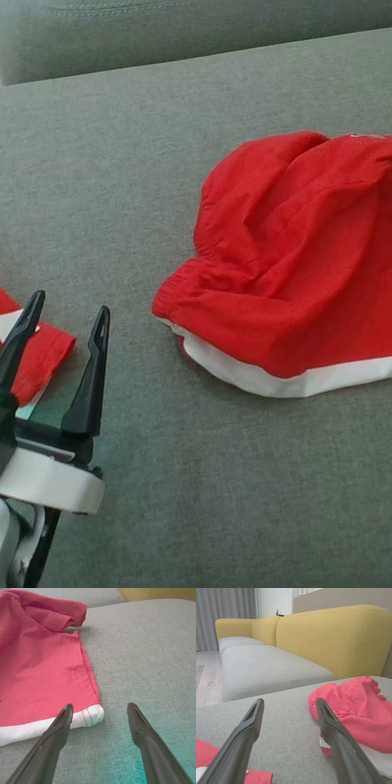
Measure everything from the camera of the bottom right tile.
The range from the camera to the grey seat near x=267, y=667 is 0.666 metres.
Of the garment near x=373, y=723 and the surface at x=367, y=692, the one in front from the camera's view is the garment near x=373, y=723.
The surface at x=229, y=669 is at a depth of 0.691 metres.
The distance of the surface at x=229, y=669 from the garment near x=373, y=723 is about 0.700 metres.
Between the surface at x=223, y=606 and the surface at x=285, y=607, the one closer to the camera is the surface at x=285, y=607.
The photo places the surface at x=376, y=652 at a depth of 0.732 metres.
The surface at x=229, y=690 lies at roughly 0.527 metres from the camera.
